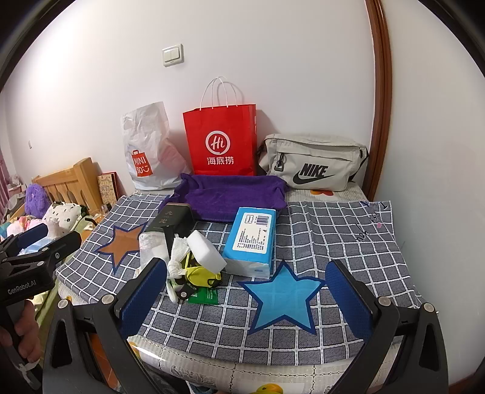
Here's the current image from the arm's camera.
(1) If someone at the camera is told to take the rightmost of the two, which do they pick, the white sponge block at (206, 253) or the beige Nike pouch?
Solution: the beige Nike pouch
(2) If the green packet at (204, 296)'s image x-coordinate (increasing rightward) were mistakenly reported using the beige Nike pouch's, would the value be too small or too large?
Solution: too large
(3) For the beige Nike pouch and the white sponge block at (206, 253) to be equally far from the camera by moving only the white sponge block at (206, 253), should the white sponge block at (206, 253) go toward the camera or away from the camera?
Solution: away from the camera
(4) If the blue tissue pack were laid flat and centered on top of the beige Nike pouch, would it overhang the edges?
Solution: no
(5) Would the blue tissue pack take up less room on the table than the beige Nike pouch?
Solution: yes
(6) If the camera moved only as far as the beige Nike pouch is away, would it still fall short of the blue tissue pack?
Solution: no
